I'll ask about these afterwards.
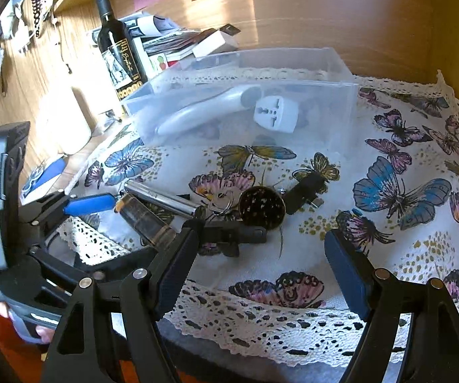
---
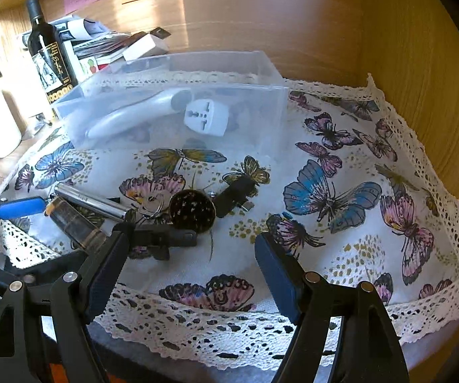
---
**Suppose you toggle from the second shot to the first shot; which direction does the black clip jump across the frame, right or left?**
right

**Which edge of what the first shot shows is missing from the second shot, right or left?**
left

